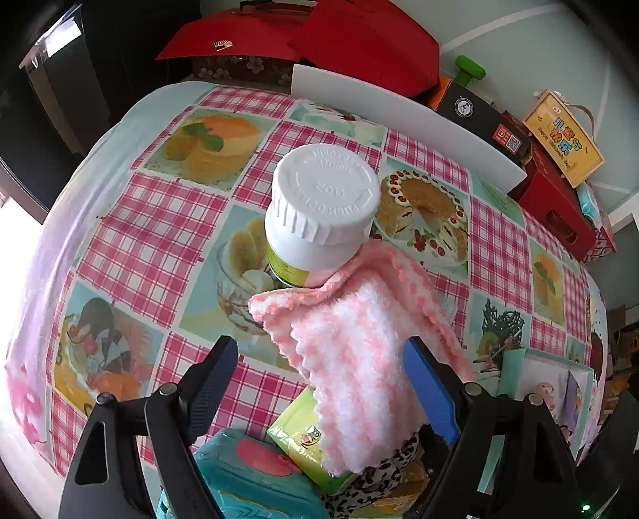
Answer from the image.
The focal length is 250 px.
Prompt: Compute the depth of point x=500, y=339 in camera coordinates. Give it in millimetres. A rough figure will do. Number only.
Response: 202

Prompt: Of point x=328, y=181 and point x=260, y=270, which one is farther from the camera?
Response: point x=260, y=270

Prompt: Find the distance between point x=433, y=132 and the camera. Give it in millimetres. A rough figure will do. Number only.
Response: 286

